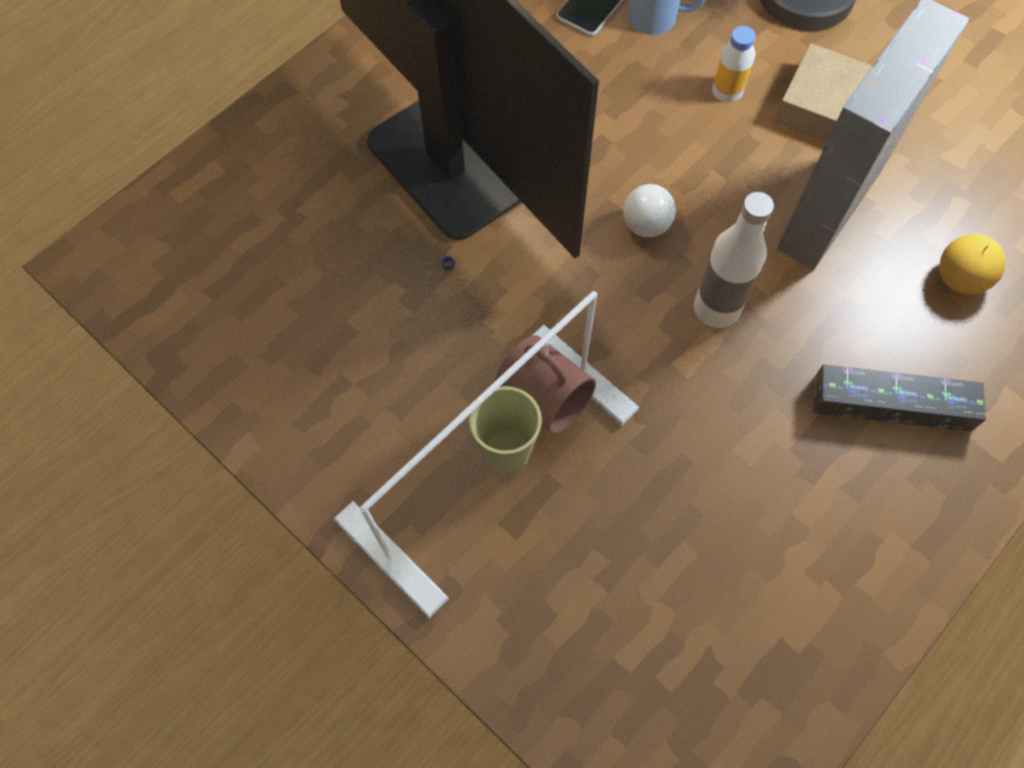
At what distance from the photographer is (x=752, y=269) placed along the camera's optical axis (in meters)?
1.085

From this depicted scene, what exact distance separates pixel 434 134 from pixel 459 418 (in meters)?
0.466

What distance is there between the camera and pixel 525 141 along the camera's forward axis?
3.549 feet

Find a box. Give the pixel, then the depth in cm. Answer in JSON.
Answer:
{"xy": [899, 398], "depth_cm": 113.0}

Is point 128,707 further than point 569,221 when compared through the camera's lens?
Yes

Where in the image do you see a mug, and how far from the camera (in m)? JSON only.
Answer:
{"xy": [550, 383], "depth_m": 1.041}

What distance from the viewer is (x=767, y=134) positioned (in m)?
1.331

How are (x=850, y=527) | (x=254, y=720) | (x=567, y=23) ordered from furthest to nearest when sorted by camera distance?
(x=254, y=720), (x=567, y=23), (x=850, y=527)

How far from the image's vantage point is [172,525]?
204.6 centimetres

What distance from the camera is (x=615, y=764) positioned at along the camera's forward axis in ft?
3.318

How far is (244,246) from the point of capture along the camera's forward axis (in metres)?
1.265

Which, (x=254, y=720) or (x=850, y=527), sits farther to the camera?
(x=254, y=720)

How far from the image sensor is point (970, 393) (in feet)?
3.713

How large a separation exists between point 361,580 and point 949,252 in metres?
0.820

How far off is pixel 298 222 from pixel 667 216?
0.486m

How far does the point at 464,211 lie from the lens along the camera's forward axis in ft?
4.175

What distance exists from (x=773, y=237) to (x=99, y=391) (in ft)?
5.181

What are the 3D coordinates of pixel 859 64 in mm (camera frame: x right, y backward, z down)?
(478, -1320, -439)

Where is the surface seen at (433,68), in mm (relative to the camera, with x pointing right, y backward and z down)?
(-90, -1104, -363)
